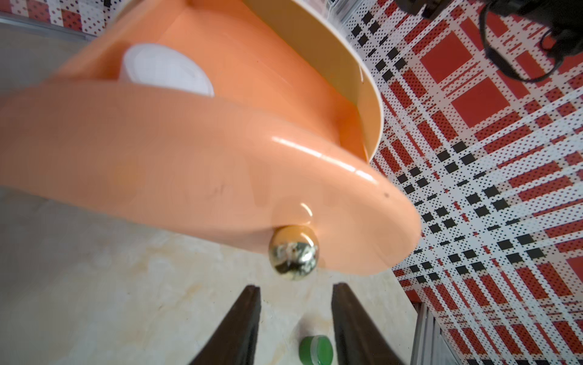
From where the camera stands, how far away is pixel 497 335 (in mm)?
488

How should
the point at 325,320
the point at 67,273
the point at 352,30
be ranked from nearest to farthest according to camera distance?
the point at 67,273
the point at 325,320
the point at 352,30

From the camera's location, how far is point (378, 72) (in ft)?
1.709

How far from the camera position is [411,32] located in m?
0.466

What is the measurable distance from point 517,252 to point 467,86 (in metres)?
0.348

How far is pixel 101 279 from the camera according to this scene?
0.191 metres

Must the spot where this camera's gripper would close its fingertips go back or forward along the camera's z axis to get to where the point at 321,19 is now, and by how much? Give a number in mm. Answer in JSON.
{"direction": "forward", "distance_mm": 23}

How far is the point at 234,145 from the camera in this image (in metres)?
0.048

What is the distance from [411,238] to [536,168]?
1.683 ft

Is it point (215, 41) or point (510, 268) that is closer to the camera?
point (215, 41)

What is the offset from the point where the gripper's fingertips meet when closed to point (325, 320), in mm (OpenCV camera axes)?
(51, 163, 238)

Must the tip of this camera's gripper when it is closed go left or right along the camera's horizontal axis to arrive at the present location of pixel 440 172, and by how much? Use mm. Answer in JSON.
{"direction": "right", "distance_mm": 347}

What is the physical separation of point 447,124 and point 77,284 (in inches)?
25.14

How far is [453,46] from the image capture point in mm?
429

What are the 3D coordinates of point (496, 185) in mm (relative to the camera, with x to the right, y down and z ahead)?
(429, 12, 436)

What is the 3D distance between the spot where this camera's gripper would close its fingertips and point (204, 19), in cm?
17.7

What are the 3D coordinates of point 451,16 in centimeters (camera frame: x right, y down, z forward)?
(32.4, -31.6, 42.2)

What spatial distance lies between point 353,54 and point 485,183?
495mm

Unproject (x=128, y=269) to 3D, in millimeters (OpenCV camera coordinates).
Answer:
(-168, 84, 207)

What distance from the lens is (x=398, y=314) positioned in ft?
1.546

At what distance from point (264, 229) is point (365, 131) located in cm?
15.5

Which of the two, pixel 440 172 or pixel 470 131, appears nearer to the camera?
pixel 470 131

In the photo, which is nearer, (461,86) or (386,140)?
(461,86)

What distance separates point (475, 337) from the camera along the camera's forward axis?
0.517 metres

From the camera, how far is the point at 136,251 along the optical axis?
21.7cm

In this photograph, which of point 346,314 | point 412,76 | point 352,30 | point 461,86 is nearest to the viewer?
point 346,314

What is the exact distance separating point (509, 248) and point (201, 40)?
25.72 inches
